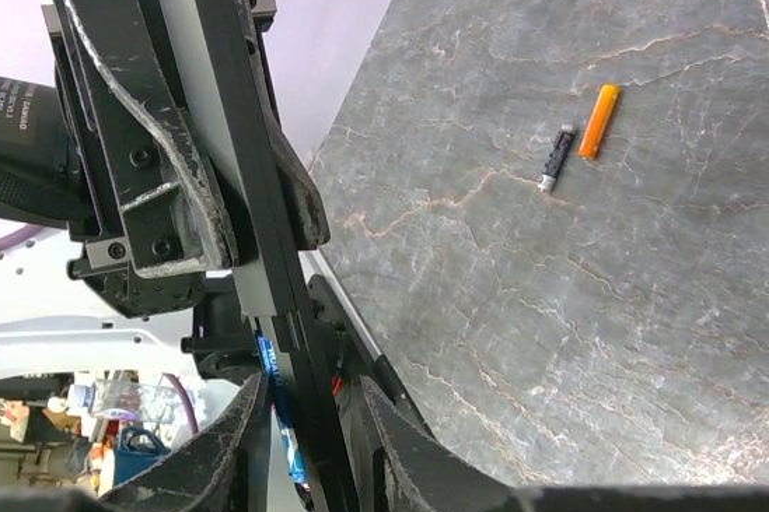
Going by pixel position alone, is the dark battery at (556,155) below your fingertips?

no

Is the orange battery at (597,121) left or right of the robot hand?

right

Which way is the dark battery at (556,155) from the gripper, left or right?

right

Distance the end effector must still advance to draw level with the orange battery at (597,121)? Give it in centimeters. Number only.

21.5

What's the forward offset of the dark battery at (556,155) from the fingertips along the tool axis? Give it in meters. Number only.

0.219

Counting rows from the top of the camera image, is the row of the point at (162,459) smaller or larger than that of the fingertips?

larger

